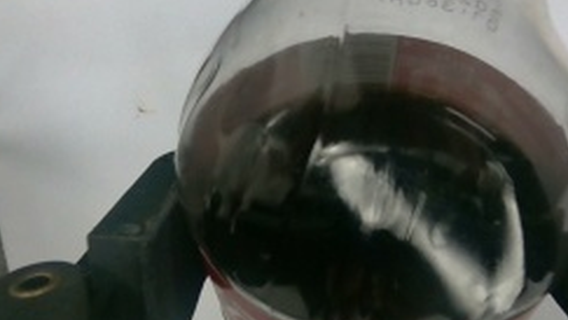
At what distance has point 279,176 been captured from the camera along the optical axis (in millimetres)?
66

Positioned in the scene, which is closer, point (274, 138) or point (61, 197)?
point (274, 138)

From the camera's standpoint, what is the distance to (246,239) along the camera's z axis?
0.226 feet

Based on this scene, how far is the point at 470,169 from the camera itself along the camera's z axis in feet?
0.205

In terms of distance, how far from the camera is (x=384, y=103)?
62mm

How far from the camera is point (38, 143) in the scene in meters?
0.282

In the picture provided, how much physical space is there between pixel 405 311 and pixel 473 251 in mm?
12

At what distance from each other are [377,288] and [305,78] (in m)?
0.028

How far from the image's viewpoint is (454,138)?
0.062m

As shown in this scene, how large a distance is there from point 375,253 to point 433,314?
1.1cm

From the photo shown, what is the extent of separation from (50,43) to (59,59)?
0.020 m

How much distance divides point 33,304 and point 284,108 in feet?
0.127

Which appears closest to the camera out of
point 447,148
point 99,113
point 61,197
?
point 447,148

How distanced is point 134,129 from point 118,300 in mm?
217

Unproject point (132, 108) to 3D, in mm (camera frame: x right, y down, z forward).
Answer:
(-84, -29, 290)

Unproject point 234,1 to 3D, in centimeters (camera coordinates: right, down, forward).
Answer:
(-3.2, -10.7, 34.1)

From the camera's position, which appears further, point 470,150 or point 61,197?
point 61,197

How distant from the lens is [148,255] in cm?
7.2

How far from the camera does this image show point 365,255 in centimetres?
6.3

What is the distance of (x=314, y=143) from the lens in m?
0.064

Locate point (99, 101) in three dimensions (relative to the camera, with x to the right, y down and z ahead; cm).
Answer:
(-10.4, -3.3, 29.7)

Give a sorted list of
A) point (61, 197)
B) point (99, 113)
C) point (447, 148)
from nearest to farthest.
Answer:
point (447, 148), point (61, 197), point (99, 113)
